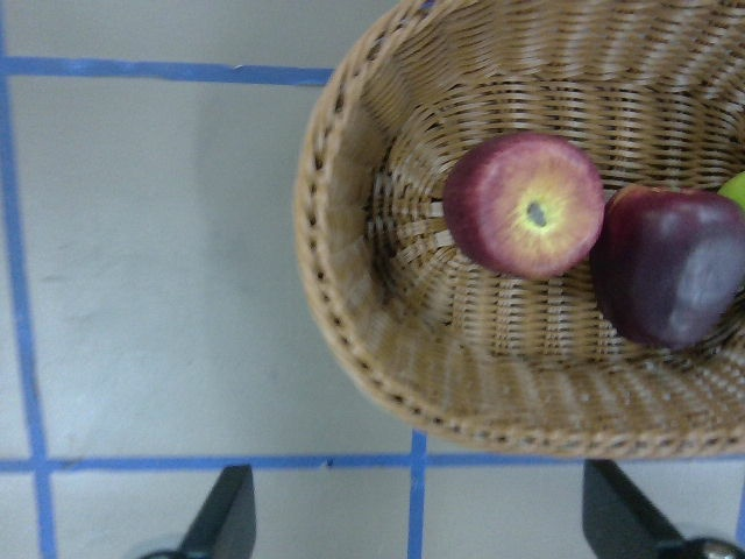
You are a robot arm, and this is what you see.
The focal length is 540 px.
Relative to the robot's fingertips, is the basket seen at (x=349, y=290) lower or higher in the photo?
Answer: higher
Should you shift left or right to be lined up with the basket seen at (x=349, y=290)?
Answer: left
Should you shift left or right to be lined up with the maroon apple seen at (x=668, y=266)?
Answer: right
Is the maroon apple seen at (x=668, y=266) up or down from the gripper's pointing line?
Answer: up
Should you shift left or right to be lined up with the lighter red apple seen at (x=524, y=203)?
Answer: right
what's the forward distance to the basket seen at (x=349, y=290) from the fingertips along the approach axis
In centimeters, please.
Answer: roughly 11.8 centimeters
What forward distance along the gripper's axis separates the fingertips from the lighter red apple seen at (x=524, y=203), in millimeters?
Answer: roughly 102 millimeters
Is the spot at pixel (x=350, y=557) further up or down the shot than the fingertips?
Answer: down
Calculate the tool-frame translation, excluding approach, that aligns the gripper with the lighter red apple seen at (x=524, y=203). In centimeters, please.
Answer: 5.7 centimeters right; 8.4 centimeters up
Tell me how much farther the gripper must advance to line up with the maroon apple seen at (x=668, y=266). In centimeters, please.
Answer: roughly 11.0 centimeters
